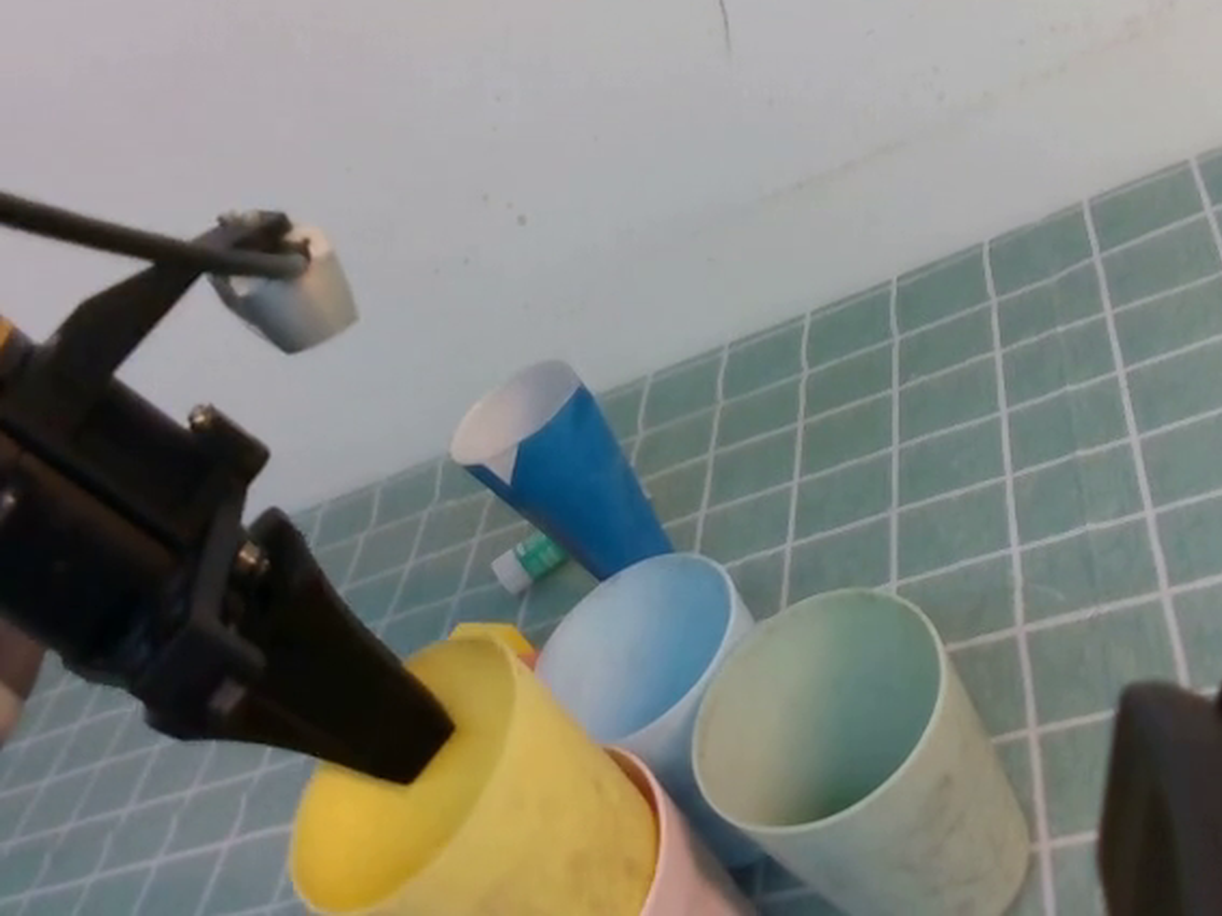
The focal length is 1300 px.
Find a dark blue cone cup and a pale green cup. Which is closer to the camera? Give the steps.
Dark blue cone cup: pixel (572, 475), depth ≈ 49.3 cm
Pale green cup: pixel (852, 746), depth ≈ 42.3 cm
Compare the depths: 42.3 < 49.3
Answer: pale green cup
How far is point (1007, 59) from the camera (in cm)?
60.4
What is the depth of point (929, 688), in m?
0.390
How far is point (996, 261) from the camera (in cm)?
64.1
